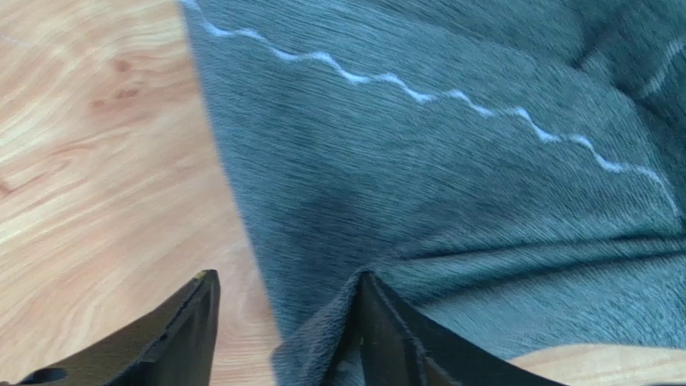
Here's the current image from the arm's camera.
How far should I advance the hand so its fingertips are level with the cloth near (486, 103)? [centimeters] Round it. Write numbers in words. five centimetres
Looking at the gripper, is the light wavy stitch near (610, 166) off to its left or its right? right
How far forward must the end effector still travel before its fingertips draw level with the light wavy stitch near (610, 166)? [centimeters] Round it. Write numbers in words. three centimetres
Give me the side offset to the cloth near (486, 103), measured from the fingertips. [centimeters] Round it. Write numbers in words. right: seven centimetres
